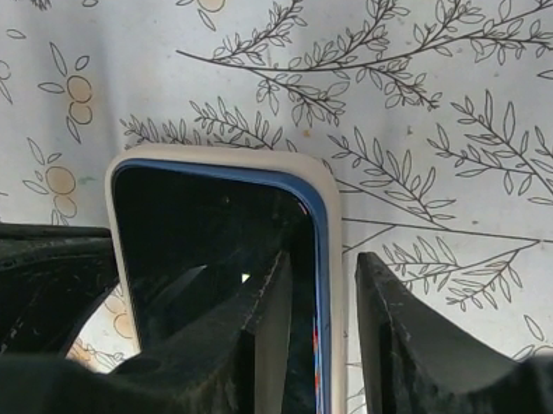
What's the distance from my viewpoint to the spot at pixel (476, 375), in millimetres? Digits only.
66

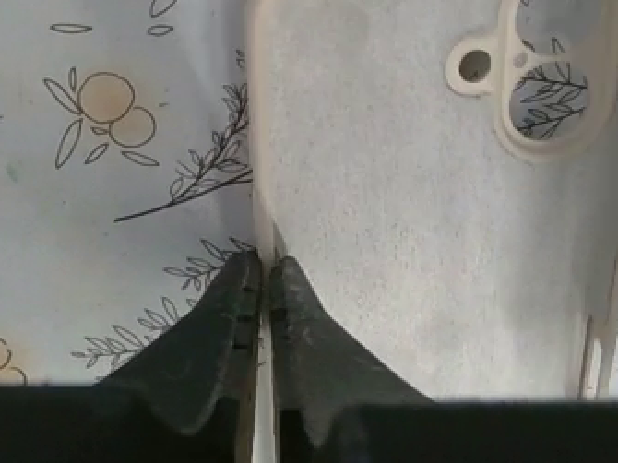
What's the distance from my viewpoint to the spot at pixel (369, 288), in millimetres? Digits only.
164

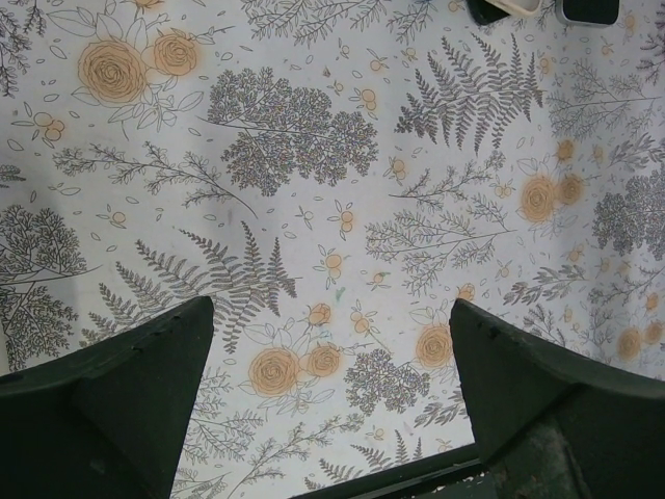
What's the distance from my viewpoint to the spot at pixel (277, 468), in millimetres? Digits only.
330

